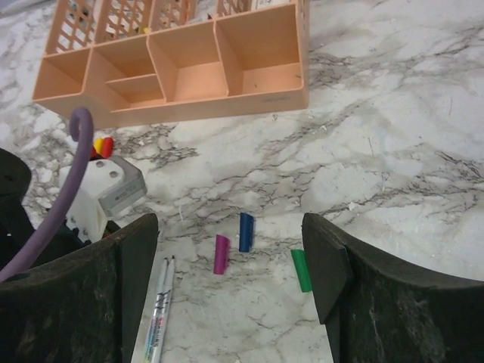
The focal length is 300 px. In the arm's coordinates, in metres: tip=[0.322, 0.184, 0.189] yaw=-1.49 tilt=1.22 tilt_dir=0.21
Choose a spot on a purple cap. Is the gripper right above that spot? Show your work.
Purple cap: pixel (222, 242)
Where the gripper would land: (292, 249)
Offset right in the picture ≈ -0.074 m
Offset up in the picture ≈ 0.011 m
Picture right, in the arm's axes = (cos(yaw), sin(yaw)) = (cos(-1.49), sin(-1.49)) = (0.081, -0.997)
Picture up, in the arm's axes = (-sin(yaw), cos(yaw)) = (0.997, 0.081)
Move = offset right * picture right + offset up * picture up = -0.074 * (0.081, -0.997) + 0.011 * (0.997, 0.081) = (0.005, 0.075) m
Goal = tip + move = (0.322, 0.184) + (0.005, 0.075) = (0.327, 0.259) m
Distance to move = sqrt(0.005^2 + 0.075^2) = 0.075 m
Lined up (within 0.02 m)? 0.075 >= 0.02, so no
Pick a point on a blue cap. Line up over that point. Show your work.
Blue cap: pixel (246, 232)
Where the gripper would land: (292, 249)
Offset right in the picture ≈ -0.048 m
Offset up in the picture ≈ 0.020 m
Picture right, in the arm's axes = (cos(yaw), sin(yaw)) = (cos(-1.49), sin(-1.49)) = (0.081, -0.997)
Picture up, in the arm's axes = (-sin(yaw), cos(yaw)) = (0.997, 0.081)
Move = offset right * picture right + offset up * picture up = -0.048 * (0.081, -0.997) + 0.020 * (0.997, 0.081) = (0.016, 0.049) m
Goal = tip + move = (0.322, 0.184) + (0.016, 0.049) = (0.338, 0.233) m
Distance to move = sqrt(0.016^2 + 0.049^2) = 0.052 m
Already lined up (within 0.02 m)? 0.052 >= 0.02, so no
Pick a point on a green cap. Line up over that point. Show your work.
Green cap: pixel (298, 255)
Where the gripper would land: (292, 249)
Offset right in the picture ≈ 0.006 m
Offset up in the picture ≈ -0.005 m
Picture right, in the arm's axes = (cos(yaw), sin(yaw)) = (cos(-1.49), sin(-1.49)) = (0.081, -0.997)
Picture up, in the arm's axes = (-sin(yaw), cos(yaw)) = (0.997, 0.081)
Move = offset right * picture right + offset up * picture up = 0.006 * (0.081, -0.997) + (-0.005) * (0.997, 0.081) = (-0.004, -0.006) m
Goal = tip + move = (0.322, 0.184) + (-0.004, -0.006) = (0.318, 0.178) m
Distance to move = sqrt((-0.004)^2 + (-0.006)^2) = 0.007 m
Already lined up (within 0.02 m)? 0.007 < 0.02, so yes
